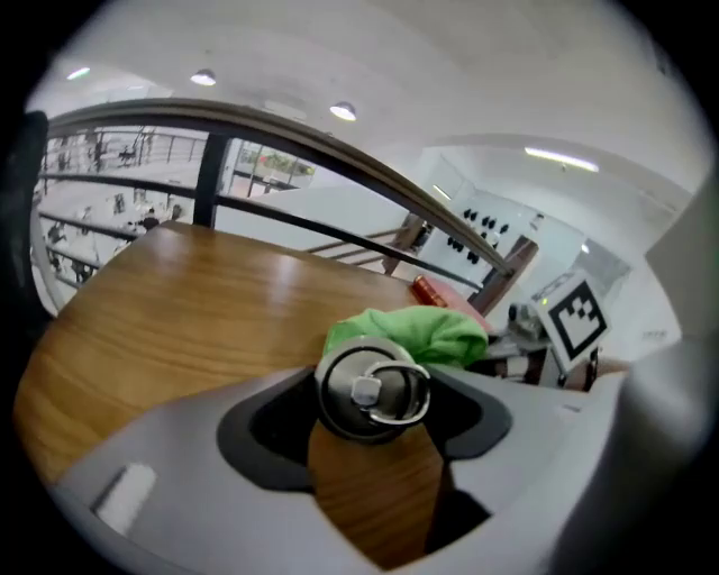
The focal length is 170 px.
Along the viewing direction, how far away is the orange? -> I don't see the orange anywhere in the frame.
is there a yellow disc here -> no
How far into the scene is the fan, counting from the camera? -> No fan in view, so I can't say.
